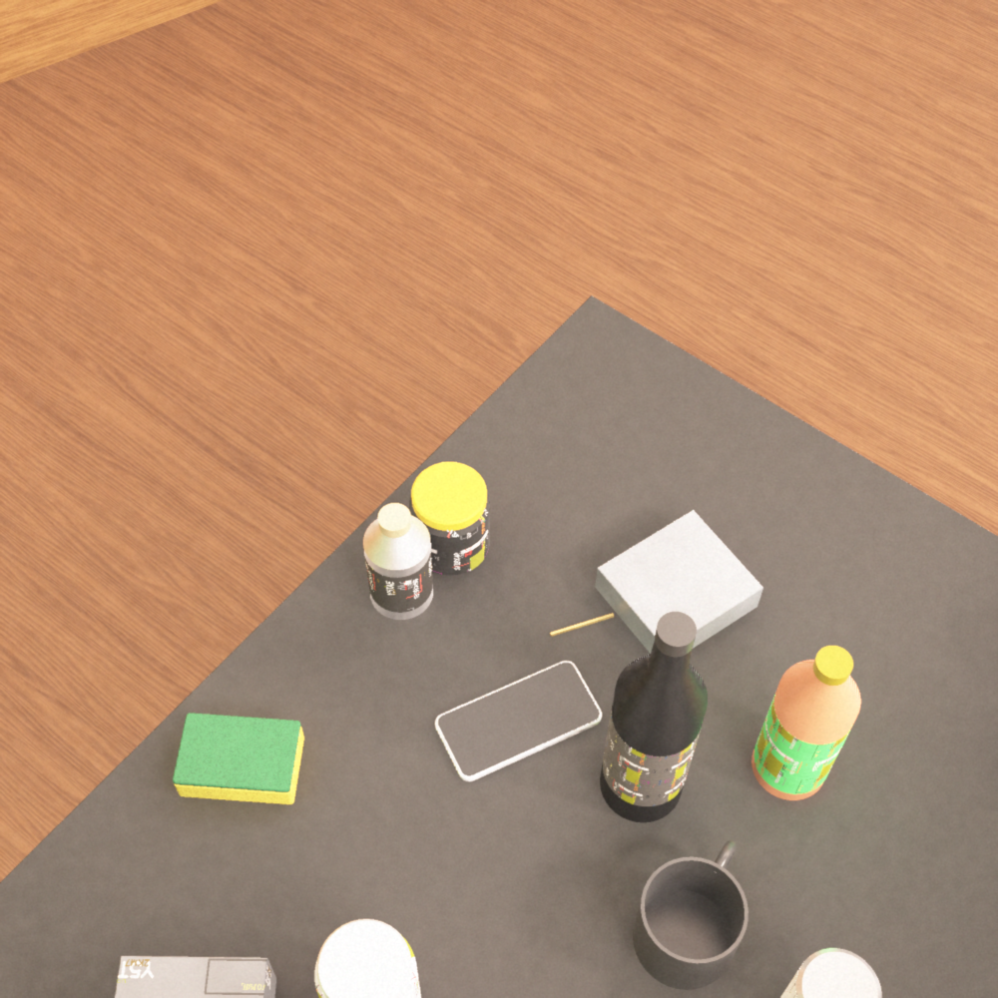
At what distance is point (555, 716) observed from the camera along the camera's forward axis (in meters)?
1.363

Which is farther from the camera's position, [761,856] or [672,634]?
[761,856]

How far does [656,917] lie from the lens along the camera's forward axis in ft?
4.144

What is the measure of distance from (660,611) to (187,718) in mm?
455

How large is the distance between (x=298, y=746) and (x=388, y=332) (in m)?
1.514

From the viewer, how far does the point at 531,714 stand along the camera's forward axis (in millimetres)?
1364

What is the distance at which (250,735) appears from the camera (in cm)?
132.2

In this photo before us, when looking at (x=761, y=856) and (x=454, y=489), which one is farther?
(x=454, y=489)

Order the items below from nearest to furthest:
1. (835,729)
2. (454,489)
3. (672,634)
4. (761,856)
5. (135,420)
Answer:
(672,634) → (835,729) → (761,856) → (454,489) → (135,420)

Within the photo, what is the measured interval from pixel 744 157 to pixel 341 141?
839mm

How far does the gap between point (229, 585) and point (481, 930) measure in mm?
1279

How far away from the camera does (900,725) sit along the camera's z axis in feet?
4.493

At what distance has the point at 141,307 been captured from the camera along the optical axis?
277.3cm

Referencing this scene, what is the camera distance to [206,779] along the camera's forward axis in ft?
4.258

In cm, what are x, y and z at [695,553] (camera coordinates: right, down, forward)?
(19.3, 5.4, 142.6)

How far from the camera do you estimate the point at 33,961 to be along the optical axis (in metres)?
1.242

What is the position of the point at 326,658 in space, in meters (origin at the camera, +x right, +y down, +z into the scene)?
(-0.167, 0.154, 1.404)
